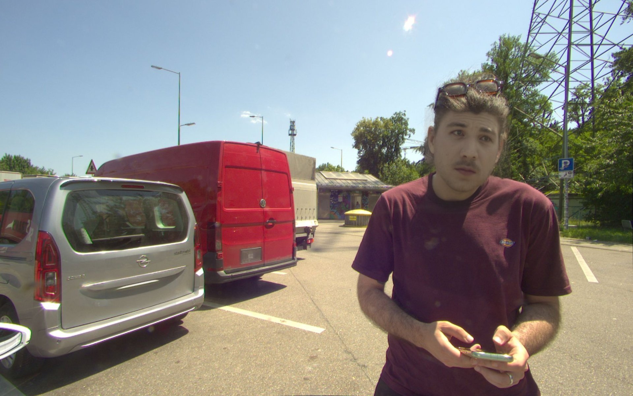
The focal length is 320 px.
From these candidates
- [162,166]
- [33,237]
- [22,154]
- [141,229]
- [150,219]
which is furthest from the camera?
[22,154]

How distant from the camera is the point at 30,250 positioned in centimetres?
267

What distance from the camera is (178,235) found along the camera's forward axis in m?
3.74

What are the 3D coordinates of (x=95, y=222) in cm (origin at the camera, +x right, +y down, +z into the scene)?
(-211, 17, 308)

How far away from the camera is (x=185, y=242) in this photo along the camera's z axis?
12.6 ft

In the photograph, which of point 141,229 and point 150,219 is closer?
point 141,229

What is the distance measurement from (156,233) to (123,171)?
4101 millimetres

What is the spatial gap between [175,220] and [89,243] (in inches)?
39.0

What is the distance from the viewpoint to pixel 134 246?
322 centimetres

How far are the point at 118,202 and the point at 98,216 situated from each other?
38 cm

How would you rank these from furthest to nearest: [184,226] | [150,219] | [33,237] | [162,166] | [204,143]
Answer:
[162,166] → [204,143] → [150,219] → [184,226] → [33,237]

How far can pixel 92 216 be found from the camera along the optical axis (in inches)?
128

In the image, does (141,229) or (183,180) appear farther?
(183,180)

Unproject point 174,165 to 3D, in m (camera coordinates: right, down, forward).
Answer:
(-2.46, -0.64, 5.60)

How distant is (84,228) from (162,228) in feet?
2.43

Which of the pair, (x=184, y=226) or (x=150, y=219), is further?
(x=150, y=219)

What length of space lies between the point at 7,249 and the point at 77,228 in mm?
607

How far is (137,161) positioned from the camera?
6.45m

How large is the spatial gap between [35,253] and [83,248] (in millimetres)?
321

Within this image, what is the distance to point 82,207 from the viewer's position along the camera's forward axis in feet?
10.3

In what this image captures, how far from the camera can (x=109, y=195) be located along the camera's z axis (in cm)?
317

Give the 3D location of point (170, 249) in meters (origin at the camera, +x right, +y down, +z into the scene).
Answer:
(-1.62, 0.49, 3.58)

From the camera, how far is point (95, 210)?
3332 millimetres
